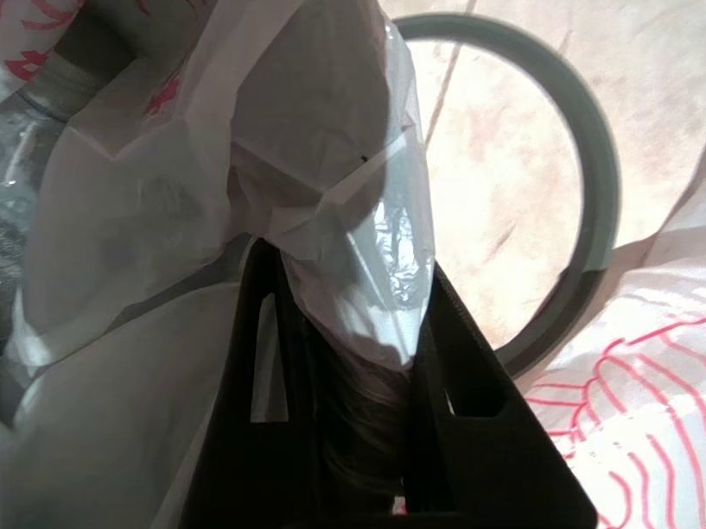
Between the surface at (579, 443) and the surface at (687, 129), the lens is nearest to the surface at (579, 443).
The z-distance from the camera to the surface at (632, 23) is 348 mm.
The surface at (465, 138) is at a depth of 349 mm.
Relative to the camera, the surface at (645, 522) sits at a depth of 342 mm.
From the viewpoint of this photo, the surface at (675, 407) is 322 mm away.
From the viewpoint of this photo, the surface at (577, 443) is 328 mm away.
